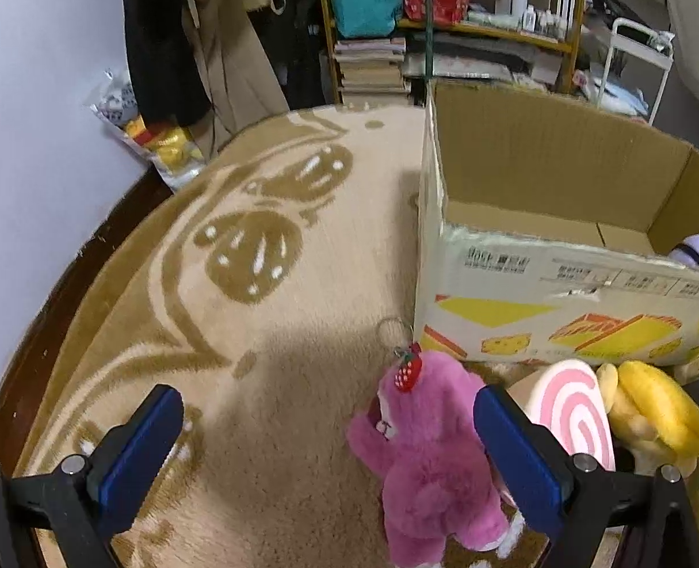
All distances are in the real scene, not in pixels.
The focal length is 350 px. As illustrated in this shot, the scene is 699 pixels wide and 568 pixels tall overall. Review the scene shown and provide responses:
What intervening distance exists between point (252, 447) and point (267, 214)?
0.645 ft

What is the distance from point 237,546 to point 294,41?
43.33 inches

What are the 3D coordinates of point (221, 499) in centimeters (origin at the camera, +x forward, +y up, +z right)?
(16.2, -12.1, -7.0)

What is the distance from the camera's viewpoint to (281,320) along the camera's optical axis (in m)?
0.234

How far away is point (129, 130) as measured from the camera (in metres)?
0.743

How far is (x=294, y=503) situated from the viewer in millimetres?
161

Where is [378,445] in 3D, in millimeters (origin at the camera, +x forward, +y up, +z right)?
(160, -79, 15)

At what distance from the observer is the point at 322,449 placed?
0.179m

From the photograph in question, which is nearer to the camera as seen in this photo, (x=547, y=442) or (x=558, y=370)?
(x=547, y=442)

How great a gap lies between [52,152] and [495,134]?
984 mm

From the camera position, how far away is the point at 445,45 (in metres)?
0.786

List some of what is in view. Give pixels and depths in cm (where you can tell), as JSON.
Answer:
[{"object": "open cardboard box", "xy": [593, 308], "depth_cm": 13.8}, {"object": "beige patterned rug", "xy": [277, 285], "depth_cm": 25.3}, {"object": "pink plush bear", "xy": [426, 463], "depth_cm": 13.6}, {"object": "yellow plush", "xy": [656, 411]}, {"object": "pink-and-white swirl cushion", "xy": [579, 411], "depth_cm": 13.0}]

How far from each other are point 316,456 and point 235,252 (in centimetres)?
17.5

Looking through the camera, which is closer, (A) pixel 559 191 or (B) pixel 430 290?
(B) pixel 430 290

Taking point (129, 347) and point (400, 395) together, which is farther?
point (129, 347)

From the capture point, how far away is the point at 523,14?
66.4 cm

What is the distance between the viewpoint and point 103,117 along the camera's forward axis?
2.235 feet

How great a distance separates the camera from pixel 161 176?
3.387ft
